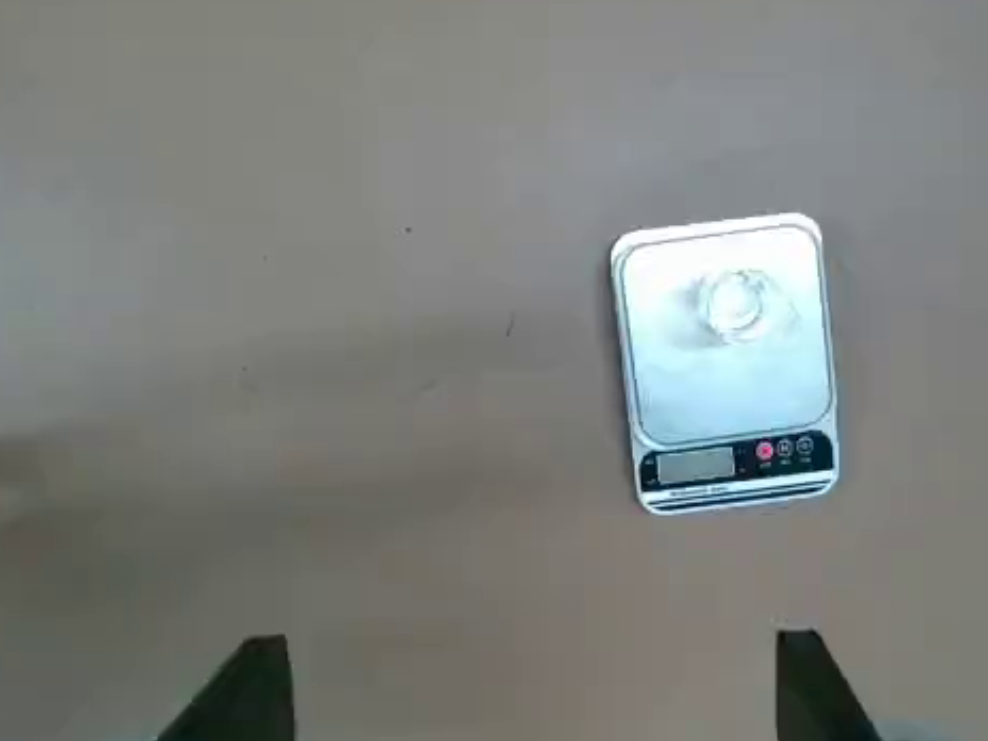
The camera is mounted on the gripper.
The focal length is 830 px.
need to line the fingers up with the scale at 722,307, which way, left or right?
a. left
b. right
b. right
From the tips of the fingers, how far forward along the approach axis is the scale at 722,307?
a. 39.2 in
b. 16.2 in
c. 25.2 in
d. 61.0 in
b. 16.2 in
